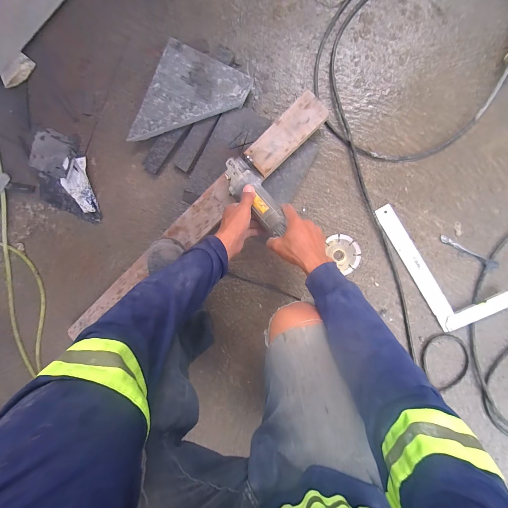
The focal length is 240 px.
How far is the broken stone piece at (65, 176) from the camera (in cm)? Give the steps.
Edges: (37, 130), (99, 221)
Physical size ≈ 31.1 cm
Size in the image = √((99 − 37)² + (221 − 130)²) = 110 px
Distance = focal length × physical size / size in the image = 240 × 31.1 / 110 = 67.9 cm
